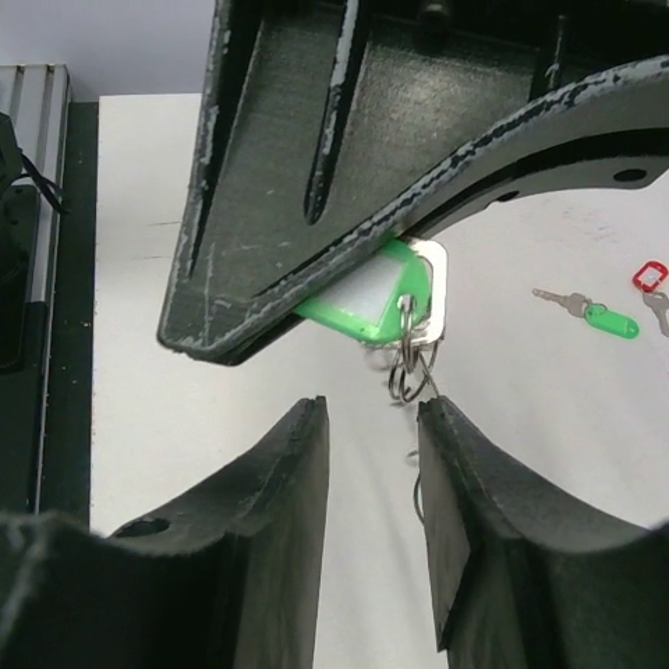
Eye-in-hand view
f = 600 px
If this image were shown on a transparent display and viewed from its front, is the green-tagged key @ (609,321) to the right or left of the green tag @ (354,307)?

right

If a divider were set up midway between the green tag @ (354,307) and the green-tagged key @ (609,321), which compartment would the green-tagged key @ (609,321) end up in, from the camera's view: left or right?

right

